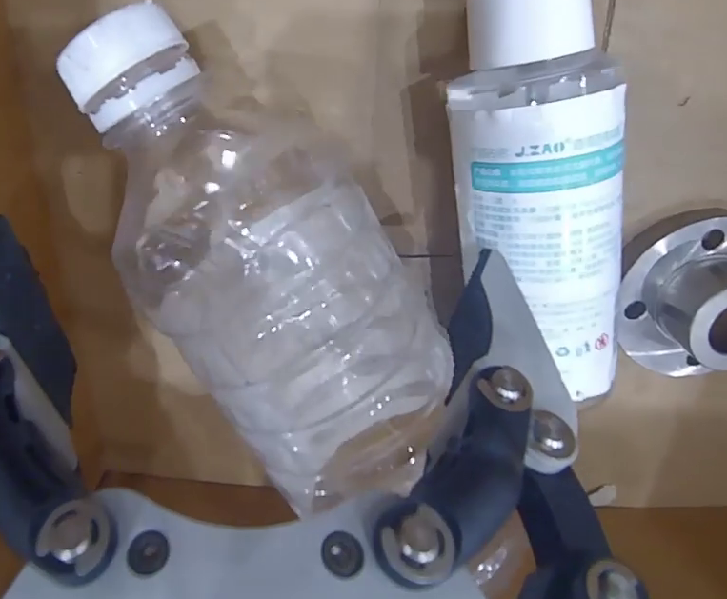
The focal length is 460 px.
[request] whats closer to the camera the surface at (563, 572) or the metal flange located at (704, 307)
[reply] The surface at (563, 572) sits closer.
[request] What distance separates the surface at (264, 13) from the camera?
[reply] It's roughly 13.3 centimetres from the lens.
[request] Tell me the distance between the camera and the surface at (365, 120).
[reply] Depth: 15.1 centimetres.
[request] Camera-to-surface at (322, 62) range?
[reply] I'd say 14.2 centimetres.
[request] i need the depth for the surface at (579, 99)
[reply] Somewhere near 12.0 centimetres.
